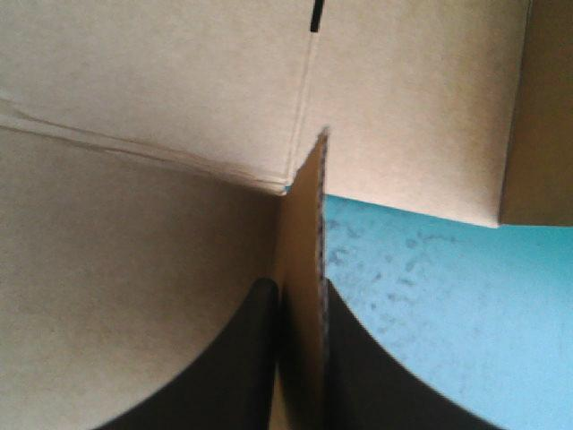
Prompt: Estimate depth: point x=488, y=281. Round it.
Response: 0.25 meters

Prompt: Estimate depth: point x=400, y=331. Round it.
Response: 0.22 meters

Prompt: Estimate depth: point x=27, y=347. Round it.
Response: 0.14 meters

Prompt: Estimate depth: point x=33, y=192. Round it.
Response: 0.14 meters

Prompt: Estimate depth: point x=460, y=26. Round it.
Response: 0.23 meters

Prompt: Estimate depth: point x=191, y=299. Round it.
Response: 0.17 meters

